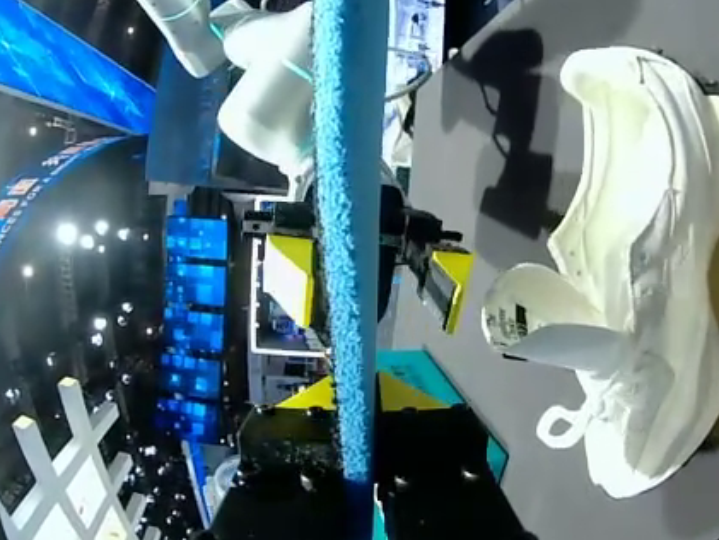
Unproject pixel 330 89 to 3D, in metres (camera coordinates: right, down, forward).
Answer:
(-0.004, -0.025, 0.046)

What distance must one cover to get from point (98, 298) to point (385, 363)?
575.8 cm

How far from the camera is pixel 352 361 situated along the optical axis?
0.198ft

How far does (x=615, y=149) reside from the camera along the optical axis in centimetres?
17.3

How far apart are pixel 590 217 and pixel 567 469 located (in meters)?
0.255

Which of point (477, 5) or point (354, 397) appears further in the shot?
point (477, 5)

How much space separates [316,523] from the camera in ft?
0.195

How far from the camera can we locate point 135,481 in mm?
5043

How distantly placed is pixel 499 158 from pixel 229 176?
94.22 inches

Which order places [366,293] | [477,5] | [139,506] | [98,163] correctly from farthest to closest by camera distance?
[139,506] → [98,163] → [477,5] → [366,293]

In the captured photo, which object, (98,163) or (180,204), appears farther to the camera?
(180,204)

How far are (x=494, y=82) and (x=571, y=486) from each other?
534 millimetres

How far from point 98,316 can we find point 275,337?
3131 millimetres

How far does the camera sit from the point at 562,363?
13.9 cm

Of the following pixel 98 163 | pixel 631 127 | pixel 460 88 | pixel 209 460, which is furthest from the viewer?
pixel 209 460

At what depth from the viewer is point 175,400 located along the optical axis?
5714 mm

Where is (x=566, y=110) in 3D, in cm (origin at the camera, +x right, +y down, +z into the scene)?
(21.6, -16.5, 30.7)

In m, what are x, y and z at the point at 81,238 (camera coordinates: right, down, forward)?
(-4.047, -0.358, 4.088)

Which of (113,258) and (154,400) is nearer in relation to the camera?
(113,258)

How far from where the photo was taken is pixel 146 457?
214.39 inches

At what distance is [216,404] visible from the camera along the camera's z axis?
5.936 m

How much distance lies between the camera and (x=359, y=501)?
7.0cm

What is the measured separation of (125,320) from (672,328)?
6.728 meters
